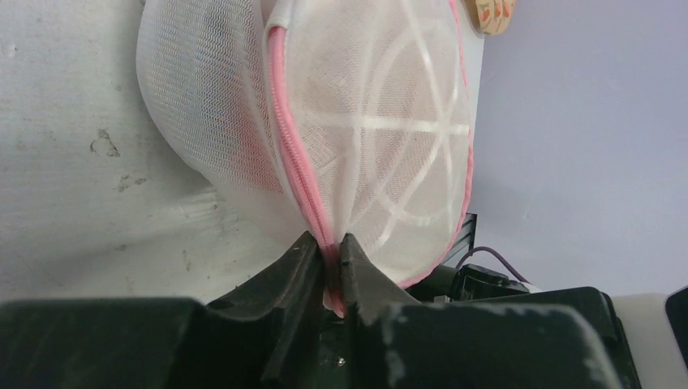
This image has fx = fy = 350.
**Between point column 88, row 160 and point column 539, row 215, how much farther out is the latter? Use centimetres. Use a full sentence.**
Seen from the camera, point column 539, row 215 lies further off than point column 88, row 160 by about 50.6 centimeters.

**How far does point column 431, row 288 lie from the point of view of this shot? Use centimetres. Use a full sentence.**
Measured from the camera, point column 431, row 288 is 46.6 centimeters away.

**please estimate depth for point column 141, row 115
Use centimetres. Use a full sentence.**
The camera is separated from point column 141, row 115 by 17.6 centimeters.

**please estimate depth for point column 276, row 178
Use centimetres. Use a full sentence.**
Seen from the camera, point column 276, row 178 lies at a depth of 14.0 centimeters.

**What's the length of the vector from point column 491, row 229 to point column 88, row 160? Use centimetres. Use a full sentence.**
The Euclidean distance from point column 491, row 229 to point column 88, row 160 measures 70.9 centimeters.

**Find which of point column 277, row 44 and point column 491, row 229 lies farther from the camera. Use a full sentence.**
Comparing point column 277, row 44 with point column 491, row 229, the object at greater depth is point column 491, row 229.

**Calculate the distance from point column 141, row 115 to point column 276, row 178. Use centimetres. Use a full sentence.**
The segment joining point column 141, row 115 and point column 276, row 178 has a length of 9.0 centimeters.

